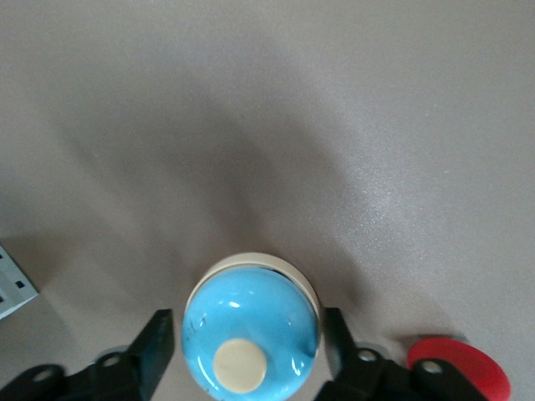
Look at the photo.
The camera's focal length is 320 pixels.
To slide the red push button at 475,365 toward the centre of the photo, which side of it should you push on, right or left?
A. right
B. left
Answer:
A
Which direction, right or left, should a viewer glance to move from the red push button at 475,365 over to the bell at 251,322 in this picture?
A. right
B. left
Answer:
B
